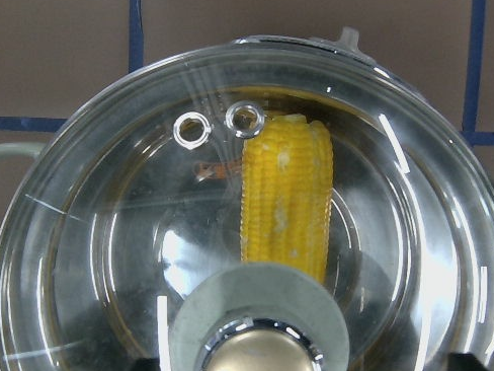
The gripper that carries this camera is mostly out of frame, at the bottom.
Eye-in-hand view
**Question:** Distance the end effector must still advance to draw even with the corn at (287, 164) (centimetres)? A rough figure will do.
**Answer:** 9 cm.

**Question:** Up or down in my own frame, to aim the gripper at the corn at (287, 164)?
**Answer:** Up.

